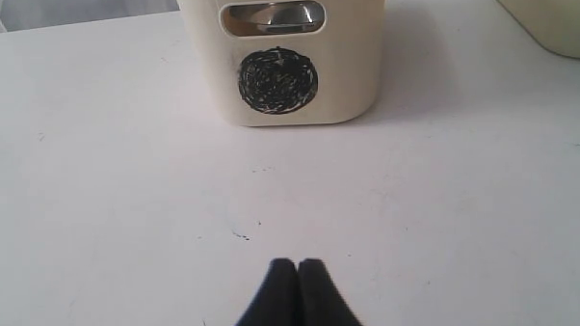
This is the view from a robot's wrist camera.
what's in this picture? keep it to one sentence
a cream-coloured container with an oval opening and a round black scribbly patch on its front sits on a white surface, with part of another cream object at the top right and dark gripper tips at the bottom.
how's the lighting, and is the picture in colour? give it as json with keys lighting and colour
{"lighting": "bright", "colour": true}
Give the depth of the point near <354, 53> relative to the camera. Report lengths in centimeters. No need to be exact. Don't use digits.
Thirty-eight centimetres.
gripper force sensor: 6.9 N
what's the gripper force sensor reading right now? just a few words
6.9 N
tell me up or down in the wrist image to point at the point near <354, 53>
Up.
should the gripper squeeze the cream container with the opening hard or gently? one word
gently
